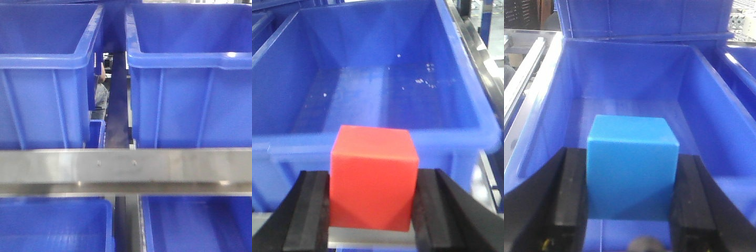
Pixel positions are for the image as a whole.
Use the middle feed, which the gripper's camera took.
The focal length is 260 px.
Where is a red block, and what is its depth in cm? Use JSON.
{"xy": [373, 176], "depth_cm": 10.0}
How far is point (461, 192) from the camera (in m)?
0.092
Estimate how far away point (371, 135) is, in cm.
11.5
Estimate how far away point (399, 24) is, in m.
0.643
